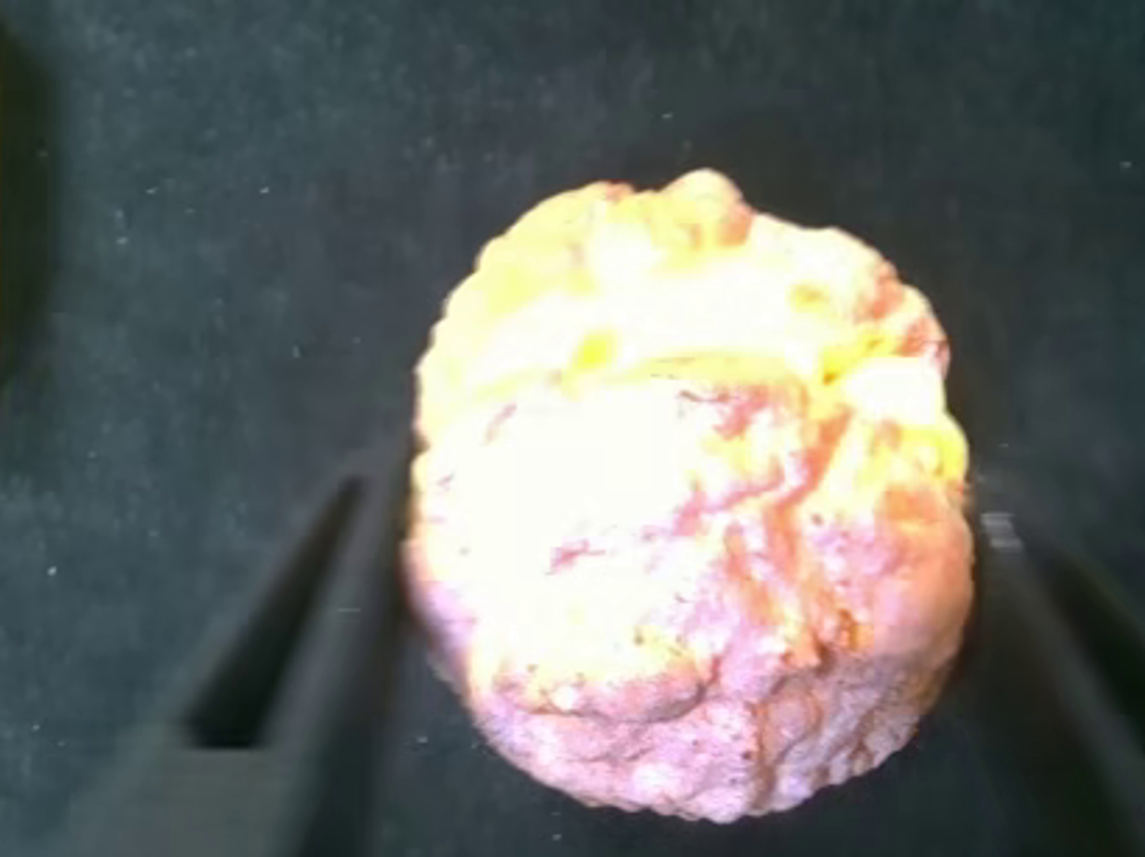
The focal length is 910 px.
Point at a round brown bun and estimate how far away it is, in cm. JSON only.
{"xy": [691, 542], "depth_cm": 8.9}
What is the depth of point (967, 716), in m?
0.14
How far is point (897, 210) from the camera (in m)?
0.12
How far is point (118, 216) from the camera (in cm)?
13.9
